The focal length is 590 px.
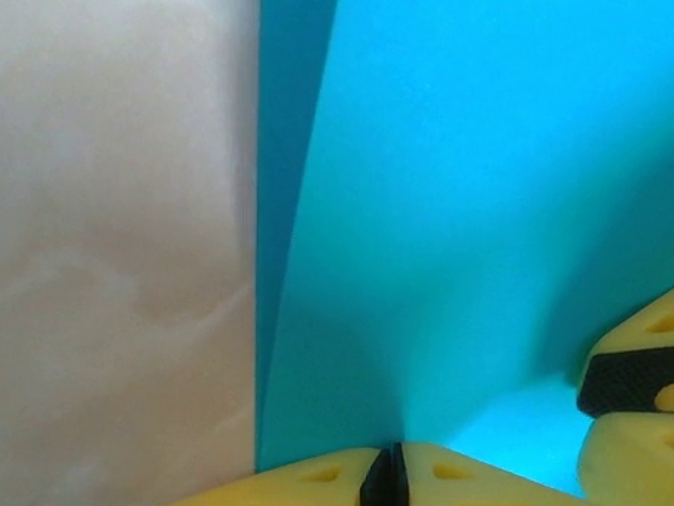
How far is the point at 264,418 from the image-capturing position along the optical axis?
7.9 centimetres

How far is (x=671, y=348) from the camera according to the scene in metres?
0.093

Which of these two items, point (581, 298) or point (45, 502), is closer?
point (45, 502)

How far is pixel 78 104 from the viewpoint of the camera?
0.058 metres

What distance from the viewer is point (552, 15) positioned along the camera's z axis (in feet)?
0.254

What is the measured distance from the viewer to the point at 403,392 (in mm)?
88

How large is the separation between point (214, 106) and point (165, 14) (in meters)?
0.010

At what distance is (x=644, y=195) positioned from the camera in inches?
3.80

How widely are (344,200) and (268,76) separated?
17 millimetres

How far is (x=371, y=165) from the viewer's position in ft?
0.240

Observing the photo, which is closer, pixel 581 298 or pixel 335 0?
pixel 335 0

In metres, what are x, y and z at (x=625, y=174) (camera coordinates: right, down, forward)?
(0.047, -0.013, 0.093)

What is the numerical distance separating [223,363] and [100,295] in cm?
1.7

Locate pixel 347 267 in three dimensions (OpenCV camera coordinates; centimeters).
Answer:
(0.1, 0.2, 7.7)

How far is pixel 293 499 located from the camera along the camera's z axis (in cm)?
7.1

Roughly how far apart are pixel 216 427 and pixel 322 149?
1.48 inches

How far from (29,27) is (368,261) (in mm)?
45

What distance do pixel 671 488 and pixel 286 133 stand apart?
68mm

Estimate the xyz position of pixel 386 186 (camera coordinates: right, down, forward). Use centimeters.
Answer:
(0.6, -0.8, 7.5)

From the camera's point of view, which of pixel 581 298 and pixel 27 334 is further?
pixel 581 298

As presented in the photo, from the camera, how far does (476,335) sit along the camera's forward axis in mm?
90
